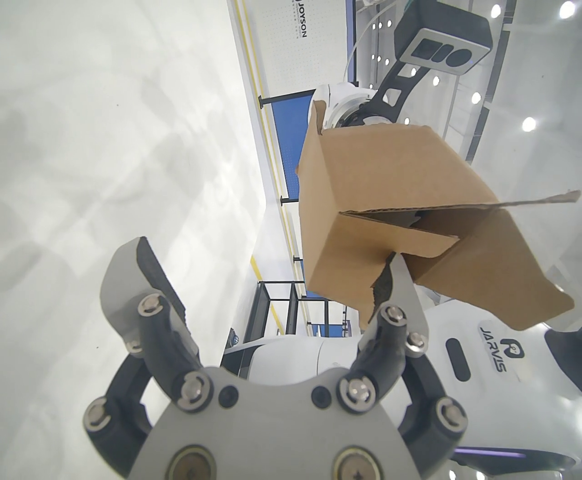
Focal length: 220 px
Question: Now find how far the carton at (387,182) is from the point at (100,338).
Answer: 24 centimeters

Question: Depth of the point at (296,125) minus depth of the point at (100,338)?
Answer: 265 centimeters

Question: Tell me how far into the scene the carton at (387,182) sits, measured from the camera.
Answer: 11 centimeters

Question: Estimate depth: the point at (190,276).
Answer: 30 centimeters

Question: Find the depth of the point at (174,339).
Answer: 7 centimeters

